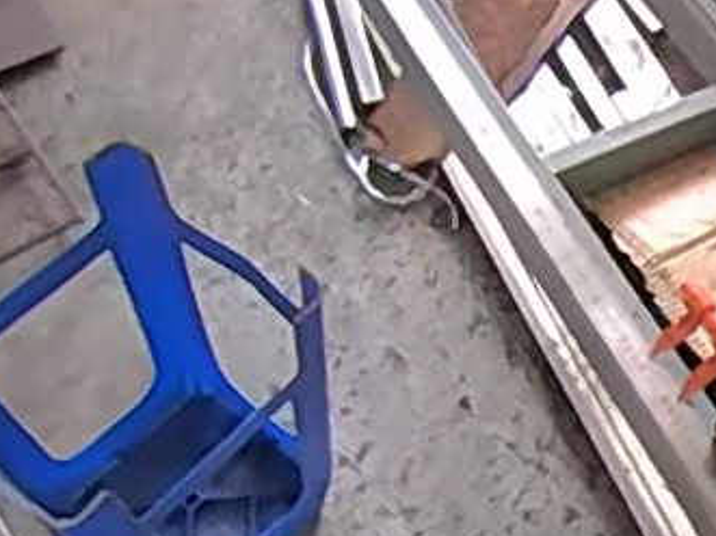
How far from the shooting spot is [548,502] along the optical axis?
5.390 feet

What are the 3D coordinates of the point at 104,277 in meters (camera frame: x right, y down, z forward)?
(-0.354, 0.013, 1.944)

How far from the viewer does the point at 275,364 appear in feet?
6.196

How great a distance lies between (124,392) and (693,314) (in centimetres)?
96.7

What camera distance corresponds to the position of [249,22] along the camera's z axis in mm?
2294

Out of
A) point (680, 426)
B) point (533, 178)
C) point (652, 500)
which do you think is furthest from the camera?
point (652, 500)

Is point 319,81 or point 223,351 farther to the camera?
point 319,81

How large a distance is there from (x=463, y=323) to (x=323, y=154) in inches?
14.68

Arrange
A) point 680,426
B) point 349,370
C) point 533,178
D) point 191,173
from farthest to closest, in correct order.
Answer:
point 191,173, point 349,370, point 533,178, point 680,426

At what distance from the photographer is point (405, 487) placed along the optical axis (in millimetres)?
1701

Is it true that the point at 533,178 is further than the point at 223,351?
No

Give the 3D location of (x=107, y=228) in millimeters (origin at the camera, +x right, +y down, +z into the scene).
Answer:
(-281, -46, 1555)

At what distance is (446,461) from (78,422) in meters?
0.482

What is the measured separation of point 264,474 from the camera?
5.509 ft

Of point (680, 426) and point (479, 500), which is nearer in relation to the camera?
point (680, 426)

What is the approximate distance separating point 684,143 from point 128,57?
129.0cm

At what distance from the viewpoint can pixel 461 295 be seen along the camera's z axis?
73.50 inches

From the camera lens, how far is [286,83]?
7.224 feet

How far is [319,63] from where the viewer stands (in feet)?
7.353

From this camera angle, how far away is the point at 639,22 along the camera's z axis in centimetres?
212.6

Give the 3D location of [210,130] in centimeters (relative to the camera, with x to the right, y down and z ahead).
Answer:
(-22.5, -21.5, 209.4)

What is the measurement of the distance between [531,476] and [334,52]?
2.887ft

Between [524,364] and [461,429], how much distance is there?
5.01 inches
